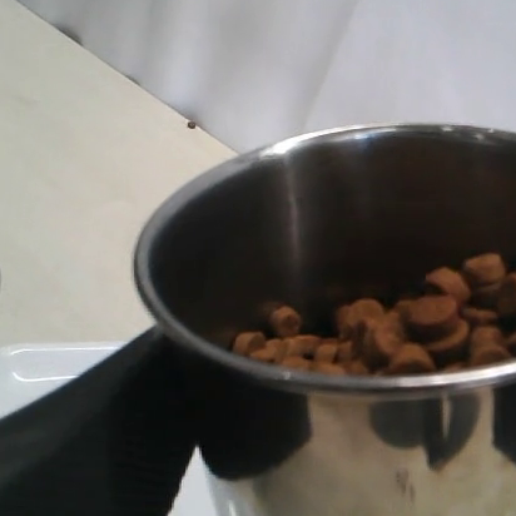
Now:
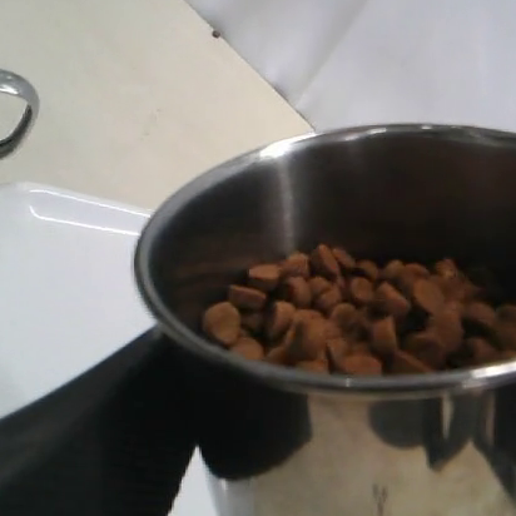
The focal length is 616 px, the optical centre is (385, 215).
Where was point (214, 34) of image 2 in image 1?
[190, 125]
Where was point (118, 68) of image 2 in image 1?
[94, 189]
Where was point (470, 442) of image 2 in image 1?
moved
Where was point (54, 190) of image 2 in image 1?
[37, 346]
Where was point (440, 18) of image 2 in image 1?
[403, 69]
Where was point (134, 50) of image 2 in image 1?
[109, 165]
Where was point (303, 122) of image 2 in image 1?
hidden
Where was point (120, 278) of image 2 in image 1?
hidden
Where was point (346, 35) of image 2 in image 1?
[315, 103]
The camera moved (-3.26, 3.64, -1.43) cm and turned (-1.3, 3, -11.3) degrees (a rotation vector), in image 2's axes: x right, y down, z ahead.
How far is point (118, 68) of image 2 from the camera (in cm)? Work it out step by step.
In image 1: (94, 189)
Lens distortion: small
Without the rotation = (94, 189) rotated by (1.3, -3, 11.3) degrees = (66, 113)
Shift in x = 66 − 118 = -52 px
Pixels from centre = 66 − 385 = -319 px
Depth = (focal length × move right − pixels from centre × move ahead) ÷ shift = (616 × (-3.26) − (-319) × (-1.43)) ÷ (-52) = (-2008.16 − 456.17) ÷ (-52) = -2464.33 ÷ (-52) = 47.4 cm
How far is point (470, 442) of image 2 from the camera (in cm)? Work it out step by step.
In image 1: it moved, so can't triangulate
Depth ≈ 7.5 cm
